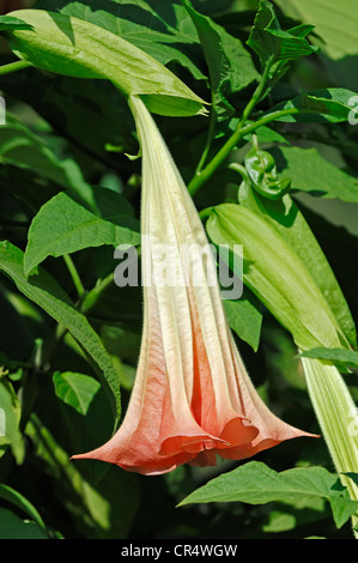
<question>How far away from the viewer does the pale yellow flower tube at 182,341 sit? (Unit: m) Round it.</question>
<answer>0.63 m.</answer>
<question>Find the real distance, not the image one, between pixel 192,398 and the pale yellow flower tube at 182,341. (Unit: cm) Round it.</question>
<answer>3 cm.</answer>
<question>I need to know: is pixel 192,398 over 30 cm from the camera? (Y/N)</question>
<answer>Y.</answer>
